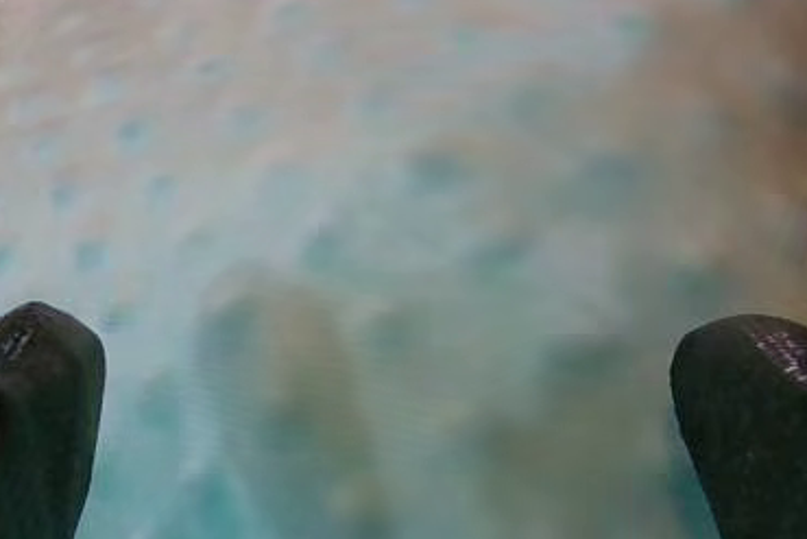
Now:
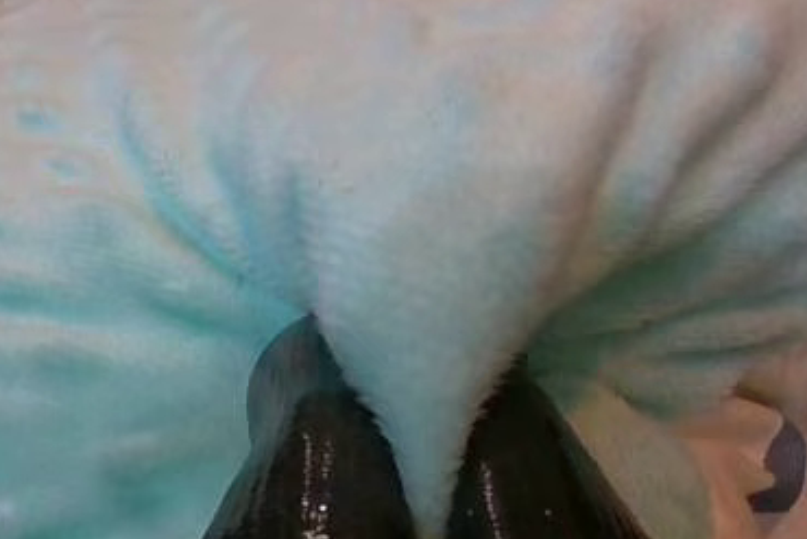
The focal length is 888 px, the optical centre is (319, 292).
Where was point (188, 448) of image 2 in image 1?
out of view
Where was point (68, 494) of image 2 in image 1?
out of view
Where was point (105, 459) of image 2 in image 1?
out of view
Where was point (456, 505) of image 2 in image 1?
on the gripper
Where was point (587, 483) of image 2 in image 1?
on the gripper
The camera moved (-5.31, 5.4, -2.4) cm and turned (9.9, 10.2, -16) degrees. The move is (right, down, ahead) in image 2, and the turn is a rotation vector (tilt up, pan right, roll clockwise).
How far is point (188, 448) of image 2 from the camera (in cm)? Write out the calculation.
Match in image 1: out of view, so can't triangulate
Depth ≈ 10.7 cm
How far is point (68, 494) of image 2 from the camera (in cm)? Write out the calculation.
Match in image 1: out of view, so can't triangulate
Depth ≈ 11.0 cm
